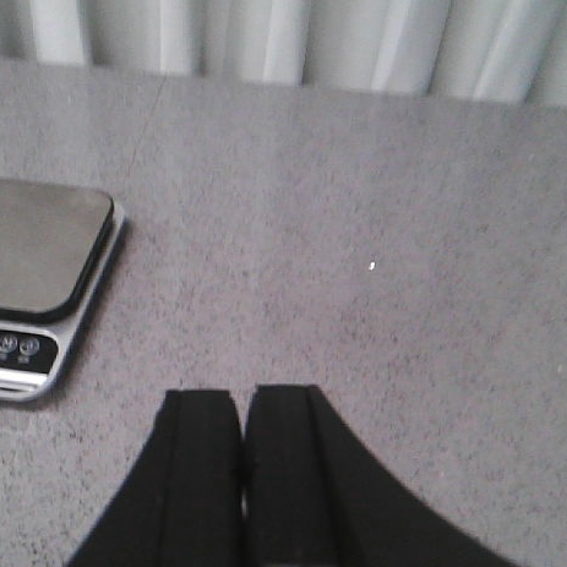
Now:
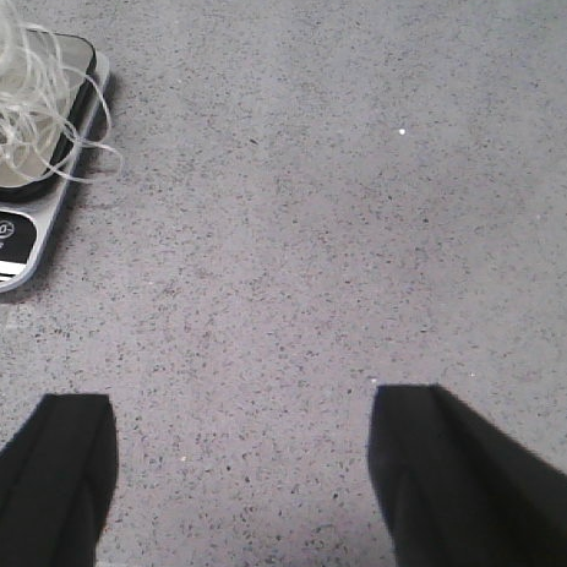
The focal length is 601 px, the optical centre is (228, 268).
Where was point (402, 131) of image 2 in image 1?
[372, 265]
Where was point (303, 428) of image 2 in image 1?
hidden
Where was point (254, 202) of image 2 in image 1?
[245, 324]
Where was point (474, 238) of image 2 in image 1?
[438, 355]
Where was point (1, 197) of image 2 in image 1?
[28, 320]
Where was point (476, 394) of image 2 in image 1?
[447, 492]
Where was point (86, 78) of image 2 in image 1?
[105, 223]
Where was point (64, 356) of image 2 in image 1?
[77, 458]
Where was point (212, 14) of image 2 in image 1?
[210, 172]
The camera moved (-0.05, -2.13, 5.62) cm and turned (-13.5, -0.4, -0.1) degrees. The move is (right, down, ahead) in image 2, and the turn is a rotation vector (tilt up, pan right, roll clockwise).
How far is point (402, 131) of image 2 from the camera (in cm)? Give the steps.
Match in image 1: (372, 265)
Lens distortion: small
With the camera's turn undone = (372, 265) rotated by (13.5, 0.4, 0.1) degrees = (381, 121)
Disparity in x = 381 - 402 = -21 px
Pixels from centre = 381 - 228 = 153 px
Depth = (focal length · move right - pixels from centre · move ahead) / disparity = (601 · (-0.05) - 153 · 5.62) / (-21) = (-30.05 - 859.86) / (-21) = -889.91 / (-21) = 42.4 cm
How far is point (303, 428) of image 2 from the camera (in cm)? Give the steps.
Match in image 1: hidden, so can't triangulate
Estimated depth ≈ 30.3 cm
